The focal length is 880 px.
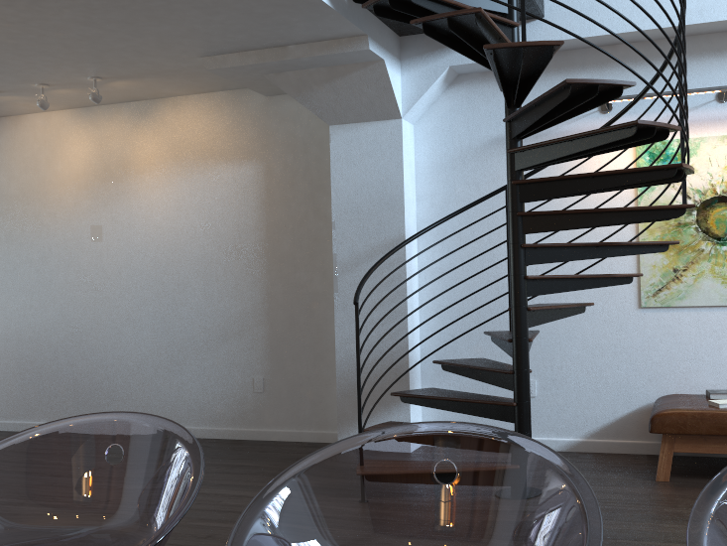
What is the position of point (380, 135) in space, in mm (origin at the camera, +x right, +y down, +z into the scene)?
(130, -1057, 6772)

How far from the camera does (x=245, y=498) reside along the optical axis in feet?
17.4

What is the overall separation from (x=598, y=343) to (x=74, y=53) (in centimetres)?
434

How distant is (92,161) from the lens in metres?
8.07

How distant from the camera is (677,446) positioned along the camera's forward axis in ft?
17.9

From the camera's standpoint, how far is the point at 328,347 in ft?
23.7

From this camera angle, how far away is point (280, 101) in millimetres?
7407

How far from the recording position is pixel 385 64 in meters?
6.38

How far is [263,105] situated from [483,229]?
2185mm

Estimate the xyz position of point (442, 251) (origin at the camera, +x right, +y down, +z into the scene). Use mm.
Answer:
(623, -167, 6900)

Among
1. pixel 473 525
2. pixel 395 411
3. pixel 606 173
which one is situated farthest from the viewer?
pixel 395 411

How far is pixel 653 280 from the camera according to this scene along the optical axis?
6.34 m

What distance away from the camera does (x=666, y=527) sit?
4.43 m

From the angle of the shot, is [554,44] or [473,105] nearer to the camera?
[554,44]

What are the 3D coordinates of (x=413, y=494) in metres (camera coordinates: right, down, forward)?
(0.08, 0.36, 1.43)

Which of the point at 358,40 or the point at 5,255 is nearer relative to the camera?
the point at 358,40

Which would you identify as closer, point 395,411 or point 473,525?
point 473,525

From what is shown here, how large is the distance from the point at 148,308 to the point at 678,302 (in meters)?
4.46

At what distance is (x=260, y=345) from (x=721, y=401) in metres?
3.67

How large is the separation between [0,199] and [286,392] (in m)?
3.47

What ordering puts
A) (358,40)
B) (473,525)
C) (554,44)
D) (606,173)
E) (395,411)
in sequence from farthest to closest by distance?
1. (395,411)
2. (358,40)
3. (606,173)
4. (554,44)
5. (473,525)

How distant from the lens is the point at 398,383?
670 centimetres

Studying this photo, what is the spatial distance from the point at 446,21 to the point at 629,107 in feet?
6.02
